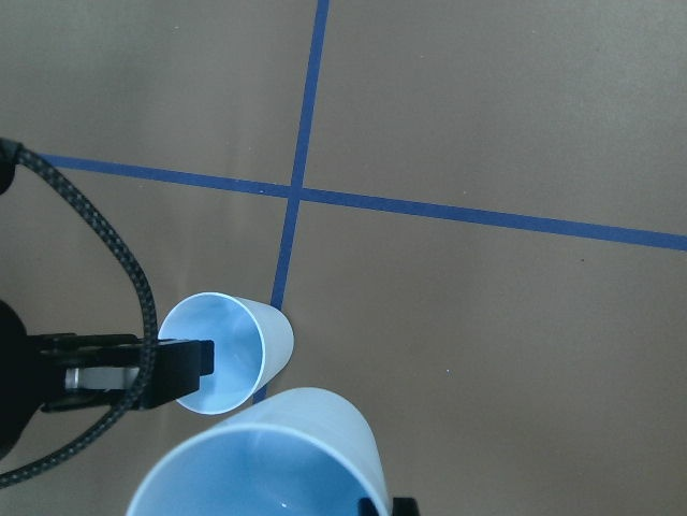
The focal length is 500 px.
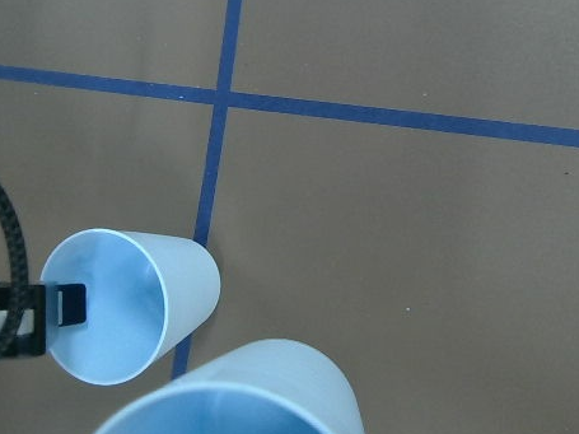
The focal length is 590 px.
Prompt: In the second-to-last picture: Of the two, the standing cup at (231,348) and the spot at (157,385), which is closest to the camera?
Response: the spot at (157,385)

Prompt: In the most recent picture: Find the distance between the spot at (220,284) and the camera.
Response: approx. 15.2 inches

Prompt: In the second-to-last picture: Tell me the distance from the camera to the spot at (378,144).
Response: approx. 15.0 inches

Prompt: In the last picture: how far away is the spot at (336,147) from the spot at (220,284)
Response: approx. 4.6 inches

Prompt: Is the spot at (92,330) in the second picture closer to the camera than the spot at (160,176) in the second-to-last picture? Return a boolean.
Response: true

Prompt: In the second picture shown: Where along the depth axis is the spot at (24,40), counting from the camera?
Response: approx. 16.7 inches

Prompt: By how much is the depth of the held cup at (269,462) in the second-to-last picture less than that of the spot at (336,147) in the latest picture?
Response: 6.0 inches

